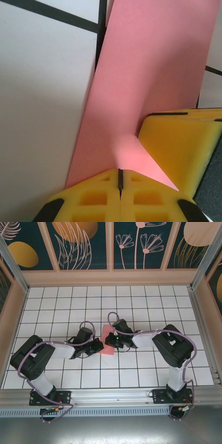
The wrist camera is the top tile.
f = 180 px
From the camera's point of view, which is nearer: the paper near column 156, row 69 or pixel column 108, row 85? Pixel column 108, row 85 is the nearer one.
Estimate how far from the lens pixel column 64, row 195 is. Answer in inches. The depth is 2.7in.
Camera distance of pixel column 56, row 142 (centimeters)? Roughly 7.2cm.
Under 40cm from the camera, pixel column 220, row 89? yes
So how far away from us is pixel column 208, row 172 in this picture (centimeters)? I'd say 7.1cm.
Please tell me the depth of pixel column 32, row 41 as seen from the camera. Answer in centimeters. Looks like 6.2cm.
